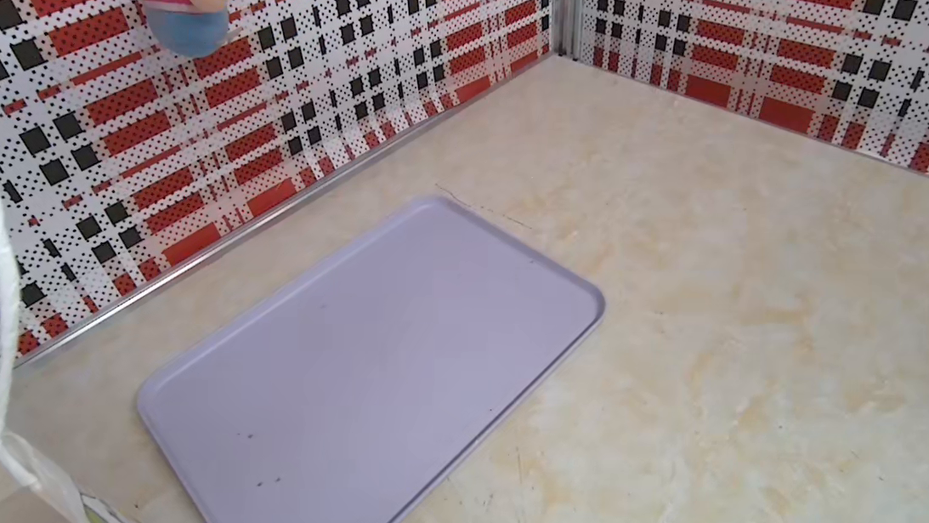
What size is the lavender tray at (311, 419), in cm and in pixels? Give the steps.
Real size ≈ 38.1 cm
Opposite edges: (205, 518), (498, 229)
Size in pixels = √((498 − 205)² + (518 − 229)²) = 412 px
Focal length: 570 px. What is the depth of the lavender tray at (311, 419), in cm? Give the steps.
Depth = focal length × real size ÷ size in pixels = 570 × 38.1 ÷ 412 = 52.7 cm
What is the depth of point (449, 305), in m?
0.564
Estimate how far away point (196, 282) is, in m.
0.632
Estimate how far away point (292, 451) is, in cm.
47.0
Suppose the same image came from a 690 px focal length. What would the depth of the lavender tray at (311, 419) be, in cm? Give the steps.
Depth = focal length × real size ÷ size in pixels = 690 × 38.1 ÷ 412 = 63.8 cm
